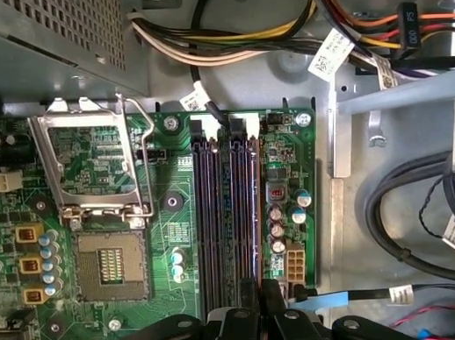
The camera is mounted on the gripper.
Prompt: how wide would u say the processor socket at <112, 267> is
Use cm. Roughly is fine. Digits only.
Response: 4

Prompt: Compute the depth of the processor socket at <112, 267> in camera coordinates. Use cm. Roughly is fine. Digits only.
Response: 20

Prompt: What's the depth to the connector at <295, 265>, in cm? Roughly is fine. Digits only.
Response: 19

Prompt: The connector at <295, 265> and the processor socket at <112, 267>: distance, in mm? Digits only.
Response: 105

